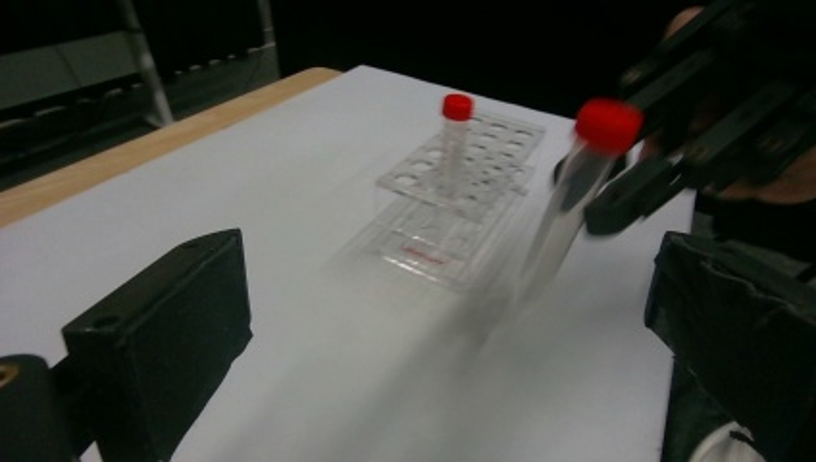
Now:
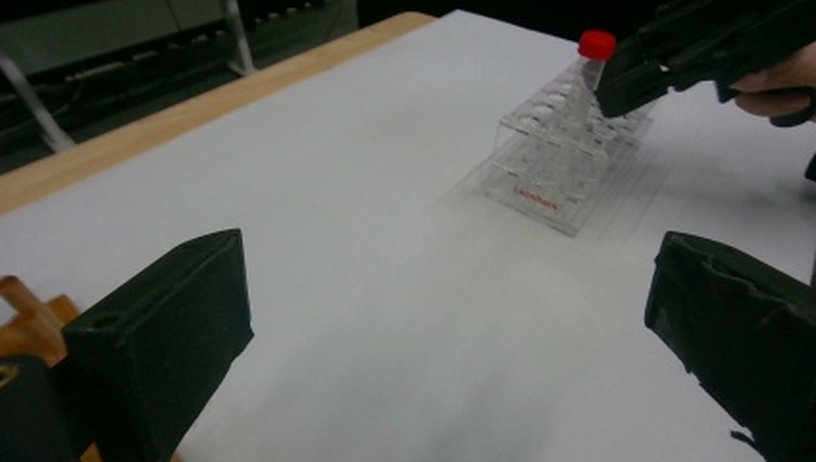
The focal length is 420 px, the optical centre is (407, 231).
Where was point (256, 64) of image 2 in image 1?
[176, 116]
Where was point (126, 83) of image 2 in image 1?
[25, 141]
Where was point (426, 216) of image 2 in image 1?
[312, 282]
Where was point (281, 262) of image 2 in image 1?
hidden
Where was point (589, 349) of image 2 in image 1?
[473, 414]
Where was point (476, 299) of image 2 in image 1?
[358, 371]
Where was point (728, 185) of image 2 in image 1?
hidden
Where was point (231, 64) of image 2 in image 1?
[148, 117]
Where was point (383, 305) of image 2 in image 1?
[257, 388]
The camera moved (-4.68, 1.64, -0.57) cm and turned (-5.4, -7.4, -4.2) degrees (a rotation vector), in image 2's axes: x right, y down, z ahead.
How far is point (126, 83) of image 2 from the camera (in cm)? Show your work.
Same point in image 1: (25, 141)
Lens distortion: small
Corrected for the turn = (25, 141) rotated by (5.4, 7.4, 4.2) degrees = (114, 86)
Shift in x = 114 - 126 = -12 px
Pixels from centre = 114 - 407 = -293 px
Depth = (focal length · move right - pixels from centre · move ahead) / shift = (420 · (-4.68) - (-293) · (-0.57)) / (-12) = (-1965.6 - 167.01) / (-12) = -2132.61 / (-12) = 177.7 cm
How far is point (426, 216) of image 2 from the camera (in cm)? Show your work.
Same point in image 1: (312, 282)
Lens distortion: small
Corrected for the turn = (312, 282) rotated by (5.4, 7.4, 4.2) degrees = (366, 237)
Shift in x = 366 - 426 = -60 px
Pixels from centre = 366 - 407 = -41 px
Depth = (focal length · move right - pixels from centre · move ahead) / shift = (420 · (-4.68) - (-41) · (-0.57)) / (-60) = (-1965.6 - 23.37) / (-60) = -1988.97 / (-60) = 33.1 cm
